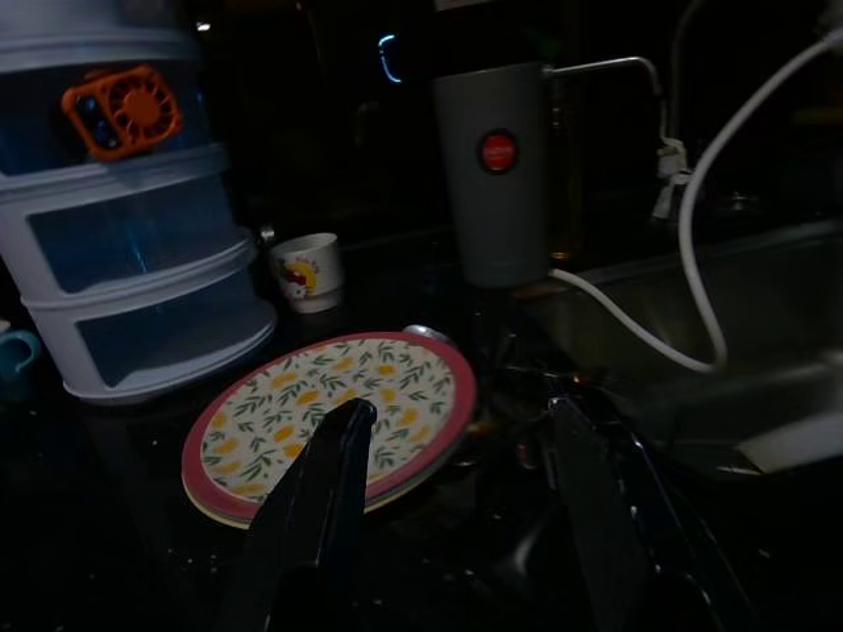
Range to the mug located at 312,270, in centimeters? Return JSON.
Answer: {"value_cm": 63.2}
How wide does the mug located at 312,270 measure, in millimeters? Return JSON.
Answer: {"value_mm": 78}
